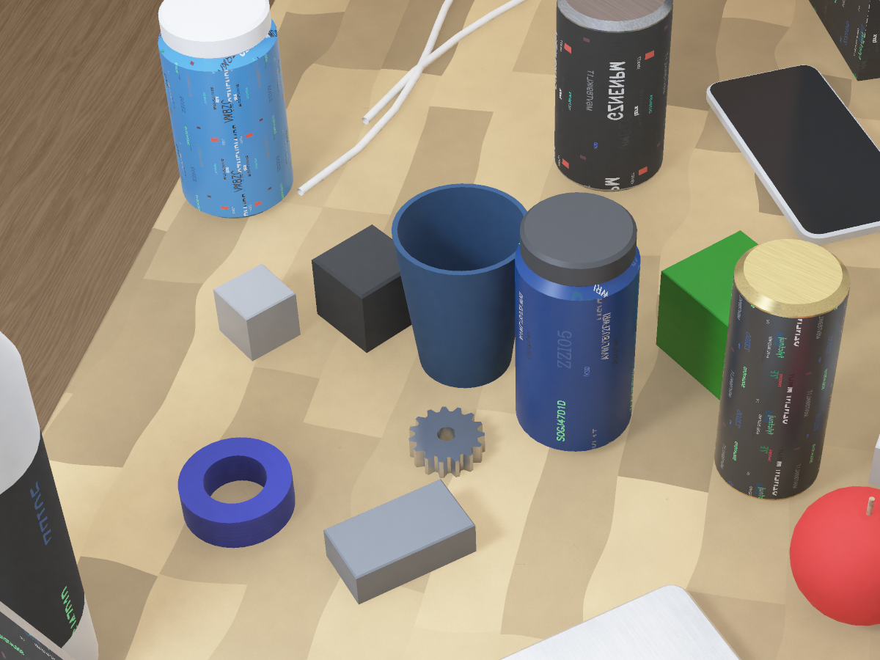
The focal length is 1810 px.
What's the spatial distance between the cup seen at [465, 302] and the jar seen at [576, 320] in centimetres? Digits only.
7.5
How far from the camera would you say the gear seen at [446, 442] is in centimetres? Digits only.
92.9
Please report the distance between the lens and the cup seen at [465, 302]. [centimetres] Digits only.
91.9
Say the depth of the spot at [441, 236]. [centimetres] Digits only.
96.9
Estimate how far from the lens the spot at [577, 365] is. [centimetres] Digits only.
88.7
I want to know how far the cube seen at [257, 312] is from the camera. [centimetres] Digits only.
97.5
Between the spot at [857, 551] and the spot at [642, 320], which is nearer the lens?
spot at [857, 551]
